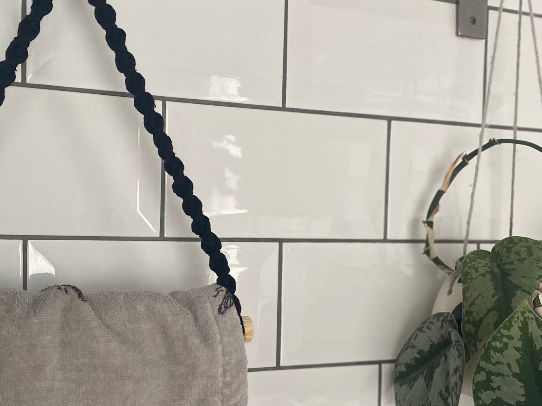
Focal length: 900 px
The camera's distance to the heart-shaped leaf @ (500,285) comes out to 0.615 m.
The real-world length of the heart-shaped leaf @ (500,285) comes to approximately 0.084 m.
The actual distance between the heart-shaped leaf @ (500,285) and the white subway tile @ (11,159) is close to 0.339 m.
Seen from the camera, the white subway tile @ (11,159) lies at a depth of 0.569 m.
